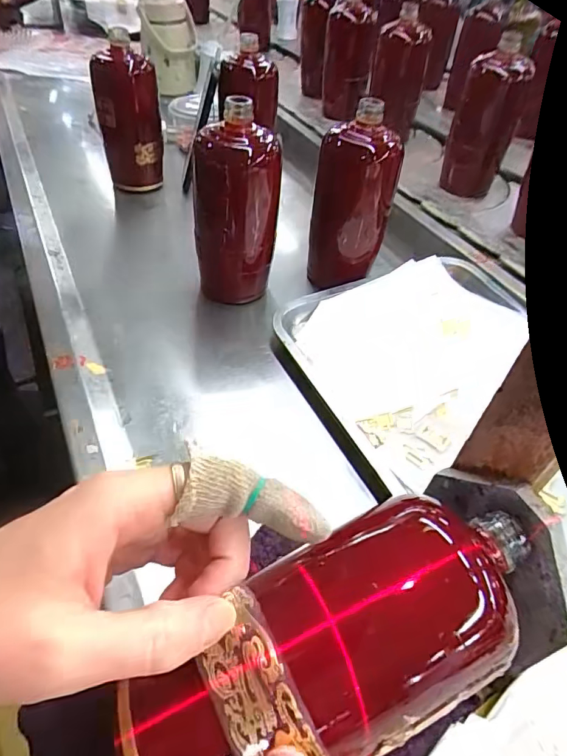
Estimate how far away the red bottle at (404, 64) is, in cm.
79.4
